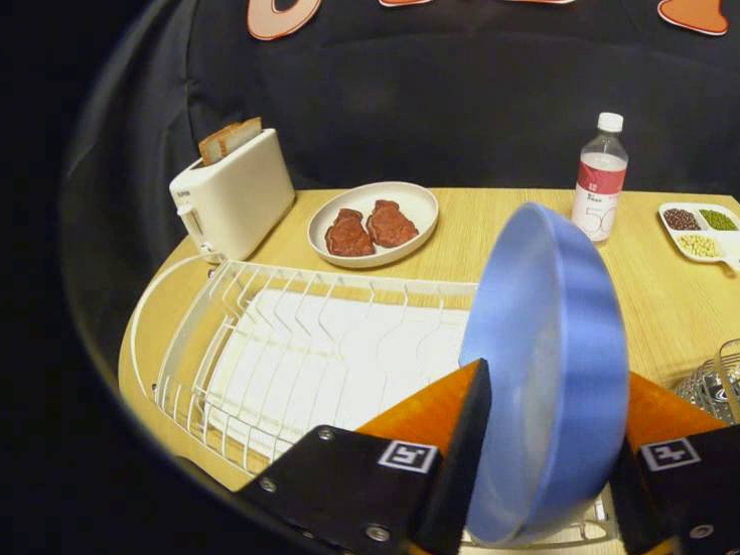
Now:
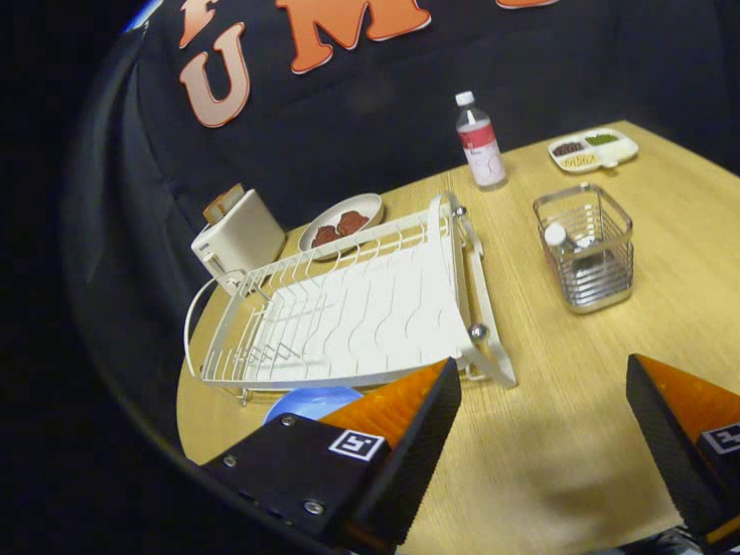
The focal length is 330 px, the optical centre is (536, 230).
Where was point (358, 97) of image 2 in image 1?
[450, 60]
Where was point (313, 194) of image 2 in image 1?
[348, 155]
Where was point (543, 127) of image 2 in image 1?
[651, 175]
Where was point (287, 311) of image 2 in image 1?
[268, 330]
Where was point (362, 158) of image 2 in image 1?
[422, 137]
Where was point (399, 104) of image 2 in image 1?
[497, 86]
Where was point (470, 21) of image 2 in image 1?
[618, 19]
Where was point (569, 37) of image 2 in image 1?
[717, 82]
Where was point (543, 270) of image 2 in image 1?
hidden
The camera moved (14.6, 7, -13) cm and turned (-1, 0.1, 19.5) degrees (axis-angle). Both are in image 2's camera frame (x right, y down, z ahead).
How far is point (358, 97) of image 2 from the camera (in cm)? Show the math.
Same point in image 1: (450, 60)
Lens distortion: too large to triangulate
Depth by eye ≈ 60.3 cm
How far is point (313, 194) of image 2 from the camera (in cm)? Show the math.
Same point in image 1: (348, 155)
Lens distortion: too large to triangulate
Depth by eye ≈ 70.6 cm
